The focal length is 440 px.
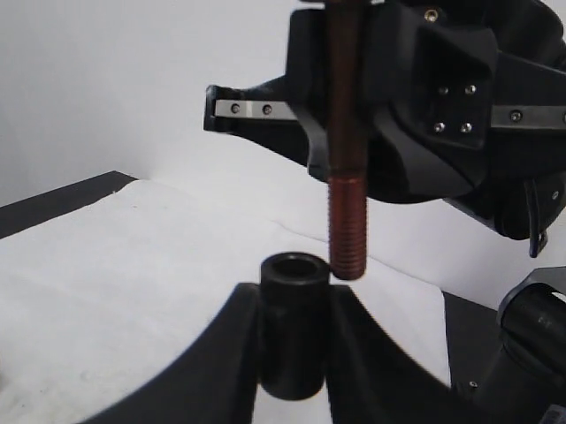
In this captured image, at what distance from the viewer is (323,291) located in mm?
103

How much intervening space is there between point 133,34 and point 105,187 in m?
0.275

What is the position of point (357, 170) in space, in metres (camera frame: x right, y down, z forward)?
(0.016, -0.005, 0.092)

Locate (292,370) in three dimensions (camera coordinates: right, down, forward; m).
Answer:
(0.002, 0.043, 0.105)

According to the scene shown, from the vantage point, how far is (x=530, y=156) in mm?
146

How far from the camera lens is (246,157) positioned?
77.5cm

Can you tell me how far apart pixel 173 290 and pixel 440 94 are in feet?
1.616

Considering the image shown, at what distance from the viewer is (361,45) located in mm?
86

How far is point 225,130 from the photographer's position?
0.594 ft

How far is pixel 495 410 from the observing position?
18.02 inches

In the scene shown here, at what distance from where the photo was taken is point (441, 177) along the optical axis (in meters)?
0.131

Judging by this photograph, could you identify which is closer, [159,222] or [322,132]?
[322,132]

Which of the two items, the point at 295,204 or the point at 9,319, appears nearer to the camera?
the point at 9,319

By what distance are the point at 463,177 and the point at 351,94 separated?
0.060m

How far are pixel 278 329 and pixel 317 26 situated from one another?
0.221ft

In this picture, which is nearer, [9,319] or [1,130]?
[9,319]

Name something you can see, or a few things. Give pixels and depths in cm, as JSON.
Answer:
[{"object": "sleeve", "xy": [292, 326], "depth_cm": 10.2}]

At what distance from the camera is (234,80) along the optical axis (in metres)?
0.721
